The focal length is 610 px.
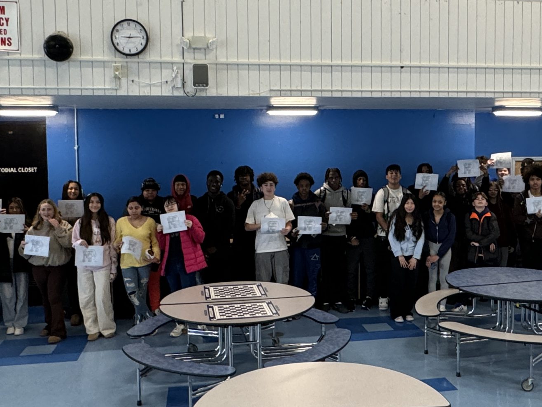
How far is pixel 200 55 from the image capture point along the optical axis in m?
7.07

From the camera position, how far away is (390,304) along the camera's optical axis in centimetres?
807

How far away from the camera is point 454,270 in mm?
8625

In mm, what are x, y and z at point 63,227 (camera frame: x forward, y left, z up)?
(7683, 2468, -282)

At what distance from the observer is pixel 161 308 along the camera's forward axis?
6039 millimetres

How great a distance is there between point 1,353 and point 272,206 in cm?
353

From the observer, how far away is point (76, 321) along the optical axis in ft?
27.1

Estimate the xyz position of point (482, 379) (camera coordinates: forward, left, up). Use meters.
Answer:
(5.95, -2.10, -1.73)

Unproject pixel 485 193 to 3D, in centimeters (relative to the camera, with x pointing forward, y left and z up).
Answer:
(855, -308, 14)

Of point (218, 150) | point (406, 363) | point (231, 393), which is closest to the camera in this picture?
point (231, 393)

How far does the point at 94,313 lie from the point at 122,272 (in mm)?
593

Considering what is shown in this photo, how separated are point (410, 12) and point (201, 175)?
13.2 ft

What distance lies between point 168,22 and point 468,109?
16.9 feet

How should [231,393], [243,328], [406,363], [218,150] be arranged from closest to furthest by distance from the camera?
1. [231,393]
2. [406,363]
3. [243,328]
4. [218,150]

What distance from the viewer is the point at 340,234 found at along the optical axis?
8.48m

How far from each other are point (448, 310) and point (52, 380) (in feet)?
15.9

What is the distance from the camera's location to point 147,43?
23.0ft

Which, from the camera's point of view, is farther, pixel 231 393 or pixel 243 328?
pixel 243 328

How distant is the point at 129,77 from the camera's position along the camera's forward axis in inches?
278

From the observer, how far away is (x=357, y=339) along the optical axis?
728cm

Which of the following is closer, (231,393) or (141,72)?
(231,393)

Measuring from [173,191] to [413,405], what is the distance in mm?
5405

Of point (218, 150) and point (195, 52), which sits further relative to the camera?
point (218, 150)
